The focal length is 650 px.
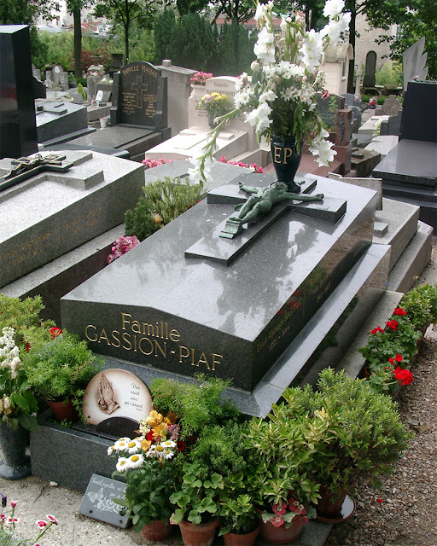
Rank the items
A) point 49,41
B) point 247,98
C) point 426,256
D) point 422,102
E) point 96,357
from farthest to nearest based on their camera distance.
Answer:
point 49,41
point 422,102
point 426,256
point 247,98
point 96,357

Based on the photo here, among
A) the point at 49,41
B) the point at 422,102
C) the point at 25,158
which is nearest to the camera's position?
the point at 25,158

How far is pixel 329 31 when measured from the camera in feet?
17.9

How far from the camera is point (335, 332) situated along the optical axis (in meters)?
5.29

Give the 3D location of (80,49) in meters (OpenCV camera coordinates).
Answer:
(-6.37, -10.31, 30.19)

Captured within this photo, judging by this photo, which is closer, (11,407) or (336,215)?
(11,407)

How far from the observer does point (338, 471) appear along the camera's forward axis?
12.2 feet

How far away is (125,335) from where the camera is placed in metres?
4.46

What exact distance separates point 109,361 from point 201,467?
47.6 inches

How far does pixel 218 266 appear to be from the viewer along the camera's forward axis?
4.90m

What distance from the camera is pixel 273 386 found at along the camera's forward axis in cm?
428

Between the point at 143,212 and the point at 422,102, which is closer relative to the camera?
the point at 143,212

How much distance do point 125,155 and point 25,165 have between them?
2538mm

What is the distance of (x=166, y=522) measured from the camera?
374 centimetres

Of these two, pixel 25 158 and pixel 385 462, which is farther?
pixel 25 158

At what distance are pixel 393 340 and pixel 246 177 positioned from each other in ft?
7.93

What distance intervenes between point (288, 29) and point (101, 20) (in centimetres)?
8055

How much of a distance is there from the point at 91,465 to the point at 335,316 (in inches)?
89.5

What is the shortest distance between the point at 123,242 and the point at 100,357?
6.67 ft

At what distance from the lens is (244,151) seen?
12195mm

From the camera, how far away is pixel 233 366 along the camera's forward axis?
419 cm

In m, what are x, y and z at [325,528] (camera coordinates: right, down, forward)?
(0.64, 1.53, 3.91)

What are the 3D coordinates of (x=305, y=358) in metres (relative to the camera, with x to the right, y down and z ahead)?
(0.63, 0.61, 4.68)
